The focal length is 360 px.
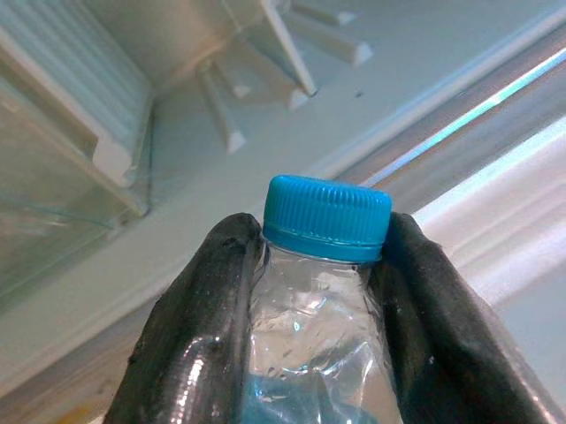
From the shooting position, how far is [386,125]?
218mm

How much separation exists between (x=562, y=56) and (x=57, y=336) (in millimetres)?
358

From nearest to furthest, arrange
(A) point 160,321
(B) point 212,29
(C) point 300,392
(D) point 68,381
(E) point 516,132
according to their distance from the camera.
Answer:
1. (A) point 160,321
2. (C) point 300,392
3. (E) point 516,132
4. (D) point 68,381
5. (B) point 212,29

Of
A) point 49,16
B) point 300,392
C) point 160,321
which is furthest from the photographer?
point 49,16

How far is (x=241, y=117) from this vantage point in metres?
0.307

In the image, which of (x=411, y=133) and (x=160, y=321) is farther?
(x=411, y=133)

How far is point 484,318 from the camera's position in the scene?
0.060 m

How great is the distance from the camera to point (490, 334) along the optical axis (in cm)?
5.8

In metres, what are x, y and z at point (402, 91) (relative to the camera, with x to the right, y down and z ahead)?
(0.078, -0.075, 0.228)

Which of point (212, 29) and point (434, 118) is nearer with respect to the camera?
point (434, 118)

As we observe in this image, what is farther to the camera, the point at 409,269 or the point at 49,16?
the point at 49,16

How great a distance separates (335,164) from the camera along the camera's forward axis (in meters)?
0.219

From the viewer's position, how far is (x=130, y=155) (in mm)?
279

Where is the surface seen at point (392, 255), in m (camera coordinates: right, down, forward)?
(0.025, 0.011, 0.081)

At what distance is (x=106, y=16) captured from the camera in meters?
0.439

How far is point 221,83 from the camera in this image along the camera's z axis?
1.234ft

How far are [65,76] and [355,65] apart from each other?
0.690ft

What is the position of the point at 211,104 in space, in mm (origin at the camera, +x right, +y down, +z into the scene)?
(-69, -102, 353)

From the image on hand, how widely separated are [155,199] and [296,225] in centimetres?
24.0

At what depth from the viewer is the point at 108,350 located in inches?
8.78

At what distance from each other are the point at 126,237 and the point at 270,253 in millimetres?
229

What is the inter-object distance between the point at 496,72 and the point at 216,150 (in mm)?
201

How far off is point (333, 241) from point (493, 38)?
210 mm
